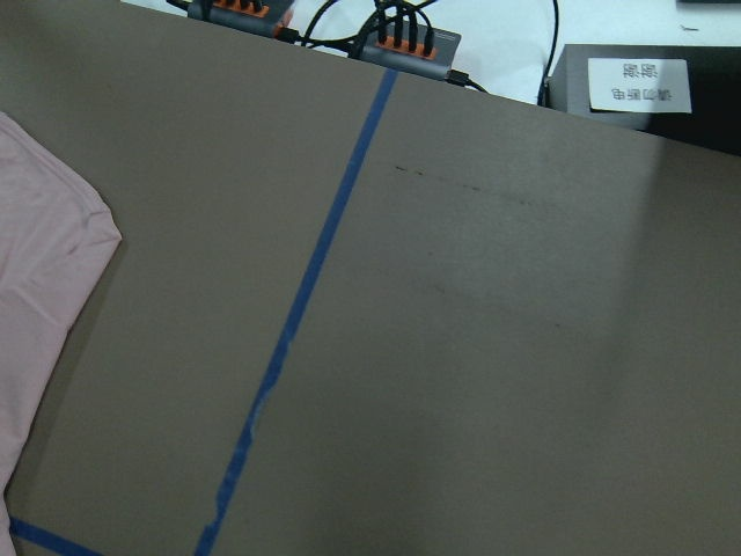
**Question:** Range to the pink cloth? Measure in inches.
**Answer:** 15.8 inches

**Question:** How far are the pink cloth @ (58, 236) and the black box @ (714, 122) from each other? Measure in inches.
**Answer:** 20.4 inches

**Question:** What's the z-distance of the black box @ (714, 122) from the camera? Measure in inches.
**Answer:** 16.8 inches

